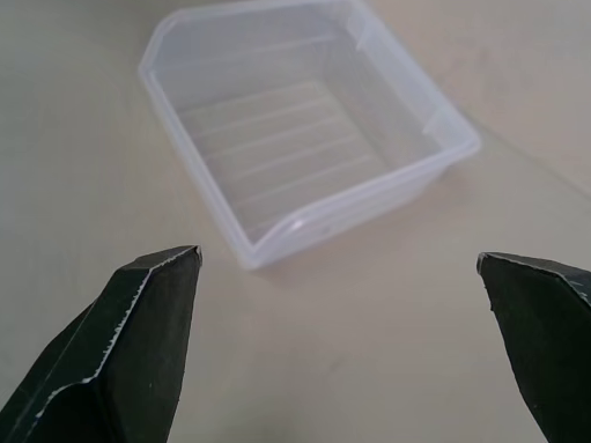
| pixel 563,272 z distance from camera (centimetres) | 8 |
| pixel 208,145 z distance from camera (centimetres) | 24 |
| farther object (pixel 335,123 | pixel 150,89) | pixel 335,123 |
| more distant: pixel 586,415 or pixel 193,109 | pixel 193,109 |
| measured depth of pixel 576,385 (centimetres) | 7 |
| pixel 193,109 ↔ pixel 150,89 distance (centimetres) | 2 |
